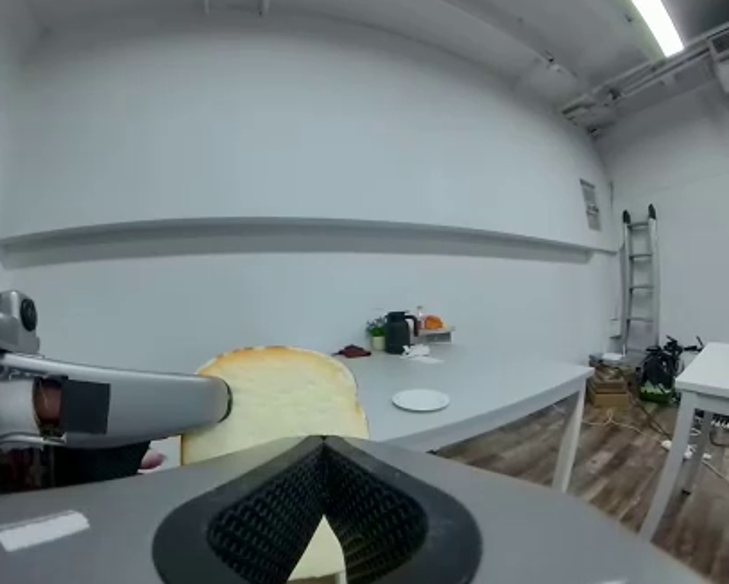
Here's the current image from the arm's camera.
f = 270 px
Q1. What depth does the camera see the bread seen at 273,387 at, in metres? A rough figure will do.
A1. 0.15 m

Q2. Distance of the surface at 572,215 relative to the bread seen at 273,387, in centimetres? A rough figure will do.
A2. 305 cm

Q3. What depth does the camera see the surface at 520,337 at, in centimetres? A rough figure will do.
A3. 206 cm

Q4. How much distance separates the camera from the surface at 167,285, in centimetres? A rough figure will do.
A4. 116 cm

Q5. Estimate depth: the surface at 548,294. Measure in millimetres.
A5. 2249 mm

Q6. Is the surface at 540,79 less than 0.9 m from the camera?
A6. No

